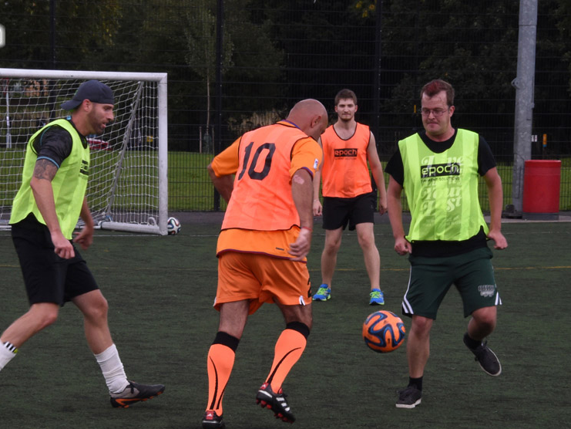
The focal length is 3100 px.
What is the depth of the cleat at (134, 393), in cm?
1610.0
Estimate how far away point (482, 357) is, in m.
16.35
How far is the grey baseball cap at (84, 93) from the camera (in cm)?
1605.0
